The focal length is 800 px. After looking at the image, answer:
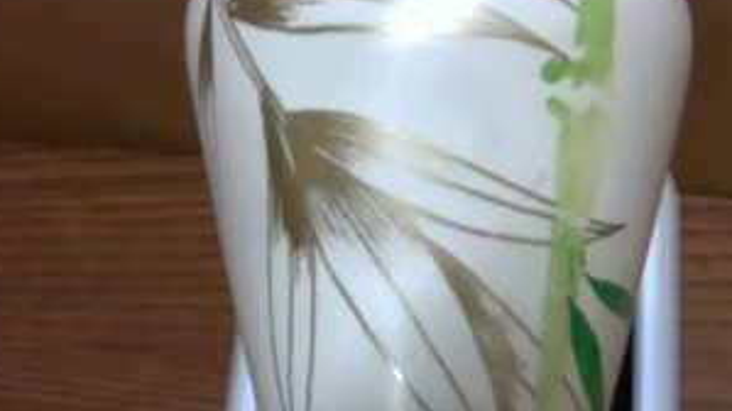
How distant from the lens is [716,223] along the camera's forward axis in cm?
25.2

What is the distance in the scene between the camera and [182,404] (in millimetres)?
241

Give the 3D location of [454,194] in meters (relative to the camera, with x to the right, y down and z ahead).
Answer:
(0.007, -0.001, 0.063)

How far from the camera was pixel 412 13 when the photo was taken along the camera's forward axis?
6.4cm

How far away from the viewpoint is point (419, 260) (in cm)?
6.2

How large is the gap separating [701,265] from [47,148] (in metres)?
0.24

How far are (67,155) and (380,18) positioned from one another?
0.902 feet

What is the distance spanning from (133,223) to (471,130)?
243mm

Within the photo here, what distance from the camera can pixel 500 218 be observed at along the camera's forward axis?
0.06 meters

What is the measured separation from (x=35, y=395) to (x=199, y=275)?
0.06 metres

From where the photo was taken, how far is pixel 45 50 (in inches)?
11.60

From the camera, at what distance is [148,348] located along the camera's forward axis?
256mm

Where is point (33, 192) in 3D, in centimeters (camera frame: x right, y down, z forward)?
(-12.3, -0.4, 30.5)

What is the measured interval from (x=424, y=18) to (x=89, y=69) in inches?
10.13

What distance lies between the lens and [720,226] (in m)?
0.25

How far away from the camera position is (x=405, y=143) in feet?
0.21

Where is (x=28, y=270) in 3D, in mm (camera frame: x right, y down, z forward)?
(-116, 23, 283)
